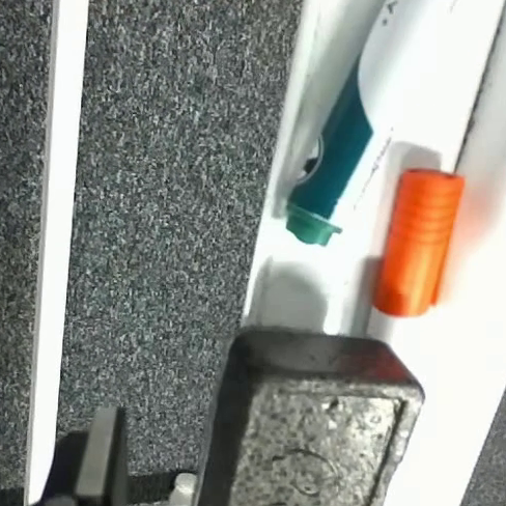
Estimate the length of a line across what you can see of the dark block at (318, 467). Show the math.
True span ≈ 5.3 cm
Edge pixels: (210, 428), (384, 491)
Apparent span = √((384 − 210)² + (491 − 428)²) = 185 px
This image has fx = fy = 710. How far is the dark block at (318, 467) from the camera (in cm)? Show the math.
Distance from the camera = focal length × true span / apparent span = 710 × 5.3 / 185 = 20.3 cm
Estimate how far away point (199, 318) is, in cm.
114.5
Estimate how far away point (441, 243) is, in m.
0.211
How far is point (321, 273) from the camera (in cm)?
21.2
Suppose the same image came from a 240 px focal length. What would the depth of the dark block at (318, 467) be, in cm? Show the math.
Distance from the camera = focal length × true span / apparent span = 240 × 5.3 / 185 = 6.9 cm
